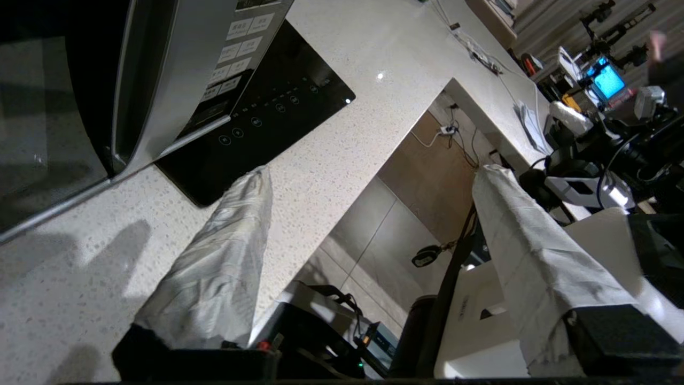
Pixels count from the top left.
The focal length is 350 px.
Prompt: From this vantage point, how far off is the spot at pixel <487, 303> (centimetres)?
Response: 44.2 cm

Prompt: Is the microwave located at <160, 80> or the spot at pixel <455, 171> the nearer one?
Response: The microwave located at <160, 80>

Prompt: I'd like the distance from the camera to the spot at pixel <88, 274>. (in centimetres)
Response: 24.0 cm

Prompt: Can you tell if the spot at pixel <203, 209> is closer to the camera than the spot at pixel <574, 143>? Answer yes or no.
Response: Yes

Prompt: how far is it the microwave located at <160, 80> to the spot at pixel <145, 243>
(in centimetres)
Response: 16.3 cm

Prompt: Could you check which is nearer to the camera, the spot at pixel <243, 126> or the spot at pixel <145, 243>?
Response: The spot at pixel <145, 243>

